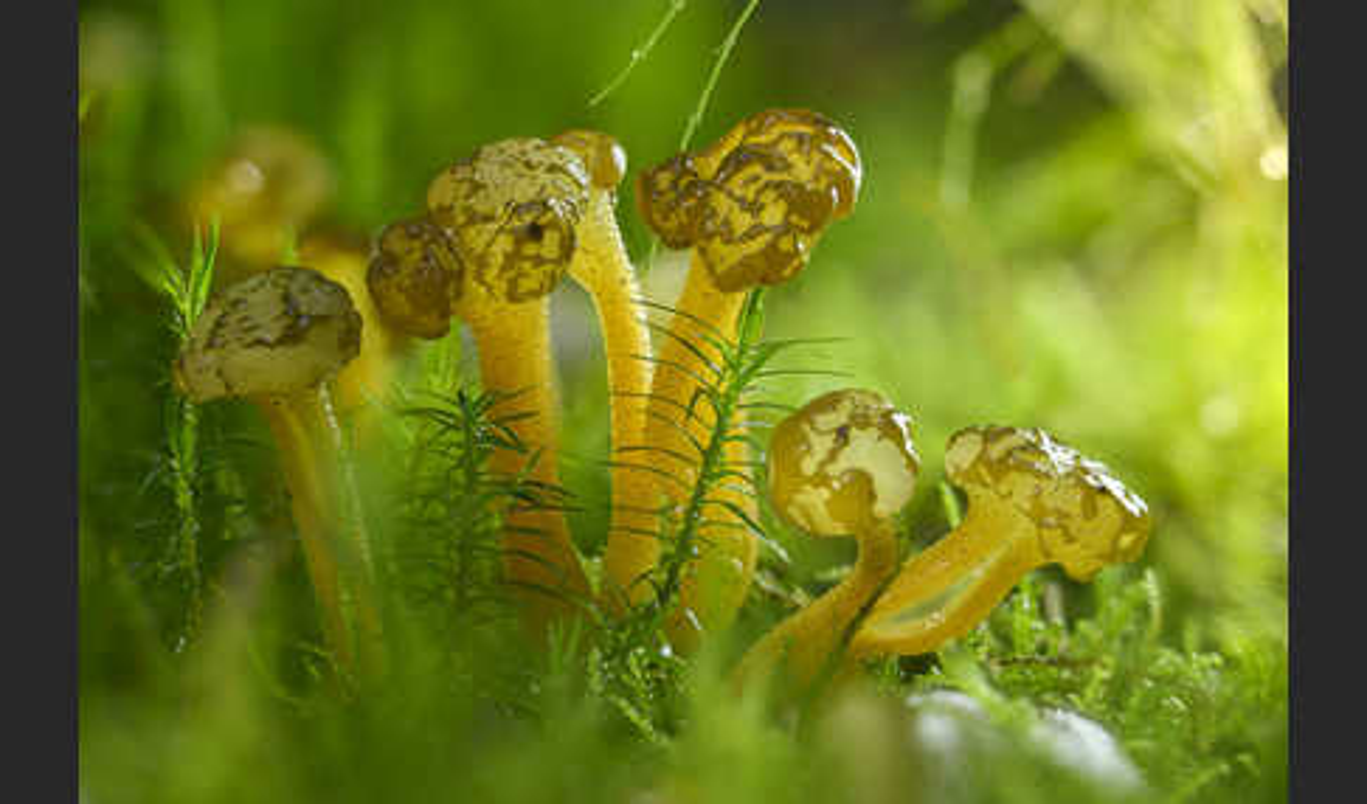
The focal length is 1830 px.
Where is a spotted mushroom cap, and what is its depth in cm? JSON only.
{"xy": [755, 195], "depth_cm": 15.9}
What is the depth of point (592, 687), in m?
0.16
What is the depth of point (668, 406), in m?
0.17
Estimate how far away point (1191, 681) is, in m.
0.18
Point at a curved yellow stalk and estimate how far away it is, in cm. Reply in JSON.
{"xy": [538, 434], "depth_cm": 17.8}
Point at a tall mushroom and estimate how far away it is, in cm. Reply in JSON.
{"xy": [729, 257], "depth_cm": 16.0}
